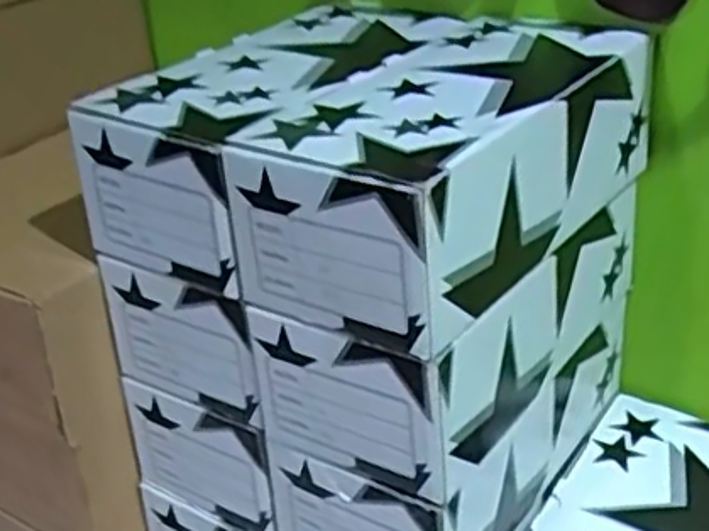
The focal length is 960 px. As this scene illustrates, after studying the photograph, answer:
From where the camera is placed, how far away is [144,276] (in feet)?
1.884

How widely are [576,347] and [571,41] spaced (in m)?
0.193

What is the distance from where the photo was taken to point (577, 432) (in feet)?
2.226

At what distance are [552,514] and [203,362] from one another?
251 mm

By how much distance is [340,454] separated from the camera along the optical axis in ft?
1.755

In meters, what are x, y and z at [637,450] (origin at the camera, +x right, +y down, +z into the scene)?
(0.198, 0.130, 0.680)

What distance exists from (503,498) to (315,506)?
4.48 inches

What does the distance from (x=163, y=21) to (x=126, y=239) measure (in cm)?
34.9

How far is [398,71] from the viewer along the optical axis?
562 mm

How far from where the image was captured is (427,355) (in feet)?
1.513

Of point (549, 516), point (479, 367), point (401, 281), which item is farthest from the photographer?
point (549, 516)

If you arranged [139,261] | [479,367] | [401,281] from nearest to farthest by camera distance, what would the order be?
[401,281] → [479,367] → [139,261]

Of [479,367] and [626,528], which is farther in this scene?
[626,528]

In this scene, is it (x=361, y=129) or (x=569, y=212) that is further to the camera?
(x=569, y=212)

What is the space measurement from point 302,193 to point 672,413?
1.271 feet

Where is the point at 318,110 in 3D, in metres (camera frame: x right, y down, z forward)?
(-0.019, -0.082, 0.510)

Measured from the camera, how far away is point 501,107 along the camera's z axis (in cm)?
49.6

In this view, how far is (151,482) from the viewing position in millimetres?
676

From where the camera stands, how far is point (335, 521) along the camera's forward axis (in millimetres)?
571

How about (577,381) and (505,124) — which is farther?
(577,381)

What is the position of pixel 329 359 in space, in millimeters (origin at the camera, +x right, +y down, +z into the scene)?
(-13, 49, 503)

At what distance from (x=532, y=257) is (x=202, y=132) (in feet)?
0.626

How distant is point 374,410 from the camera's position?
50.2 cm
